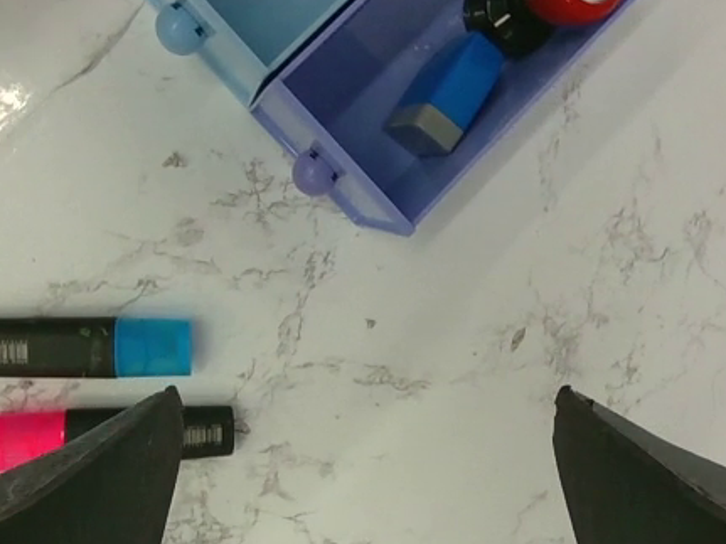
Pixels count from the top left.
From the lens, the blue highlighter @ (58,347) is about eleven inches away.
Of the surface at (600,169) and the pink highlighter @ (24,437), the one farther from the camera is the surface at (600,169).
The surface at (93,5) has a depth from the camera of eleven inches.
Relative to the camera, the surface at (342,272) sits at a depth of thirteen inches.
